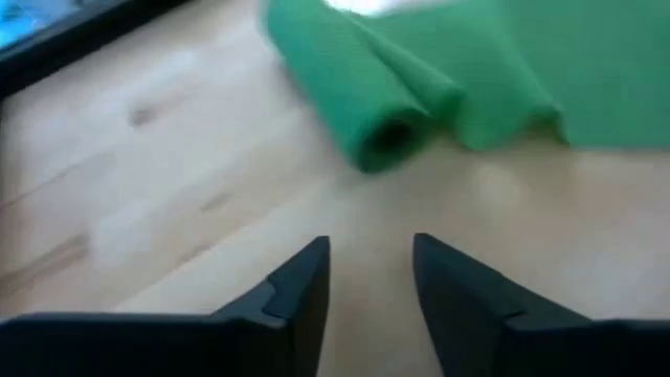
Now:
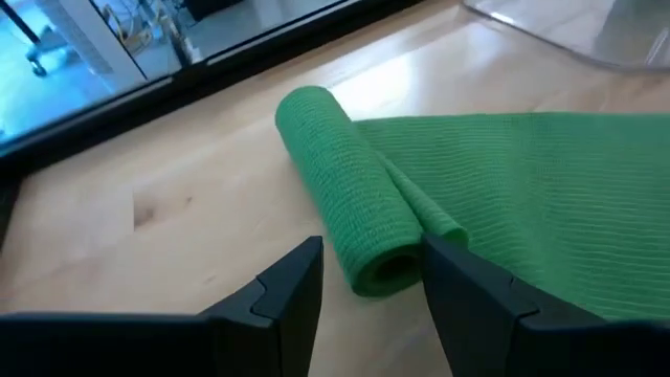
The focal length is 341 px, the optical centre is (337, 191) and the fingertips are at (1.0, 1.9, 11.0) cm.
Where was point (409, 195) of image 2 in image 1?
[398, 64]
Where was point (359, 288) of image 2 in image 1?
[358, 163]
